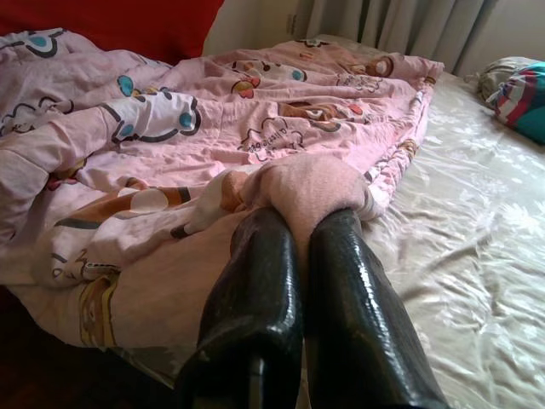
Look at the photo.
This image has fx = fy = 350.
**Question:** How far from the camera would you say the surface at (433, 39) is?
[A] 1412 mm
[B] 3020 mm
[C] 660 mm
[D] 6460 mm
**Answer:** A

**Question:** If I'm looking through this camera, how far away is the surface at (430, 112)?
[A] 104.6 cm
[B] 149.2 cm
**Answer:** A

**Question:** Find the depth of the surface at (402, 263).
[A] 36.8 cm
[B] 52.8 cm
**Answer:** B

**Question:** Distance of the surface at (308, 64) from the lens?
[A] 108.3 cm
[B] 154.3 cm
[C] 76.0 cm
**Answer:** A

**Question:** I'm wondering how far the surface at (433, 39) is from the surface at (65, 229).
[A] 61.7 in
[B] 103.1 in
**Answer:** A

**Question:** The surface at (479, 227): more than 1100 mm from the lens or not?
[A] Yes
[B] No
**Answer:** B

